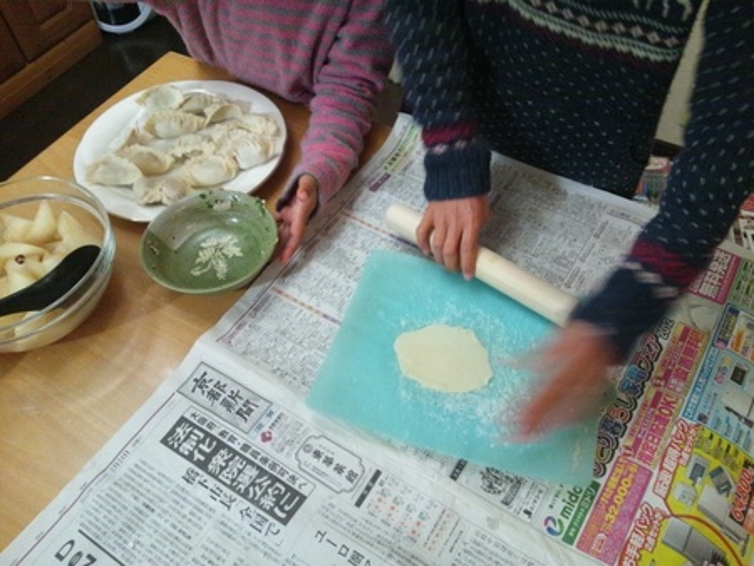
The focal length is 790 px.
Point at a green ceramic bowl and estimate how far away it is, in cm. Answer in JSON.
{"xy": [210, 243], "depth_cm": 94.2}
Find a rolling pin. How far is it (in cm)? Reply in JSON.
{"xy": [496, 272], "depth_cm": 86.4}
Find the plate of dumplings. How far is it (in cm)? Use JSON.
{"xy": [180, 146], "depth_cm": 101.6}
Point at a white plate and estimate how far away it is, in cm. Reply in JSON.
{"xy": [128, 116], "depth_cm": 105.6}
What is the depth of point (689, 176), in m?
0.730
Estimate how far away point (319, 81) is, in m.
1.049
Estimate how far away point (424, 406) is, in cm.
80.5
